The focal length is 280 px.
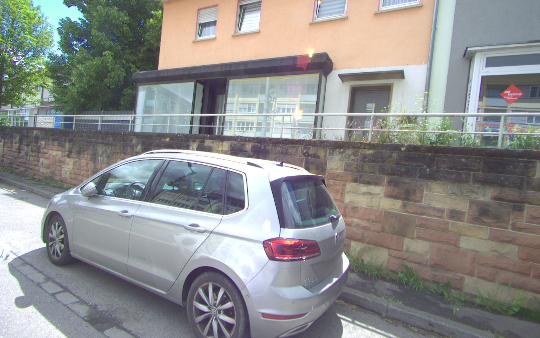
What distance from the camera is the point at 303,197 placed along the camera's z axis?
2.36 meters

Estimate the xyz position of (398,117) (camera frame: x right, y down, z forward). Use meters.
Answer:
(1.88, -0.85, 4.10)

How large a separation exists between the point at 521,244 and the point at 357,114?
2.56 m

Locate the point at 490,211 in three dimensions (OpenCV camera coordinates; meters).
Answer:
(2.64, 0.41, 3.34)

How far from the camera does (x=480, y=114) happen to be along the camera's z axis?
3557 millimetres

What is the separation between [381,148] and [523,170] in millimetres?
1588

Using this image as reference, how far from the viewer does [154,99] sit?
11.9 meters

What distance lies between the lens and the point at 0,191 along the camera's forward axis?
26.5 ft

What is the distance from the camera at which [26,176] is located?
10530 millimetres

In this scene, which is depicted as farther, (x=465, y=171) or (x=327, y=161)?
(x=327, y=161)

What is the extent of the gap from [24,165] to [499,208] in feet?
47.1

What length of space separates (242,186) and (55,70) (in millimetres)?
18091

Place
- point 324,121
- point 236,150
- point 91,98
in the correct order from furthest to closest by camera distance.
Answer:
1. point 91,98
2. point 324,121
3. point 236,150

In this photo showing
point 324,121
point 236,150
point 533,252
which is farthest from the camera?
point 324,121

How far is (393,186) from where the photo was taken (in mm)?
3906

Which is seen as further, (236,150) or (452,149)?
(236,150)

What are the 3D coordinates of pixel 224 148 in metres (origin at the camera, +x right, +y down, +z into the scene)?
(-0.93, -0.54, 5.53)

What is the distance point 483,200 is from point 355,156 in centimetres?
166

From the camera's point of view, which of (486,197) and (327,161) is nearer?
(486,197)

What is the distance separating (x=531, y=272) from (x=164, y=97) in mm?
11710

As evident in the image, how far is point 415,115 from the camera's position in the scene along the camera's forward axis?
3945 millimetres

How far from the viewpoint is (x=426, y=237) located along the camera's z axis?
369 cm

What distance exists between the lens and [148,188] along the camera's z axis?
9.53 ft
